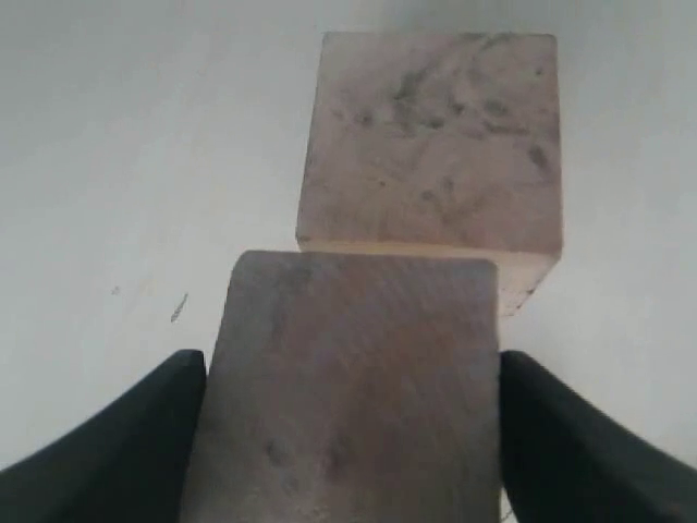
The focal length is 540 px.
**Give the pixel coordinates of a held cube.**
x=350, y=381

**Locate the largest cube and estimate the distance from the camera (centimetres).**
x=430, y=151, 16.0 cm

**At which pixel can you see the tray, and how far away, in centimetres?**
Can't see any tray.

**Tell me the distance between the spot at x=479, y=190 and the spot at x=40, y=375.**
Around 20.7 cm.

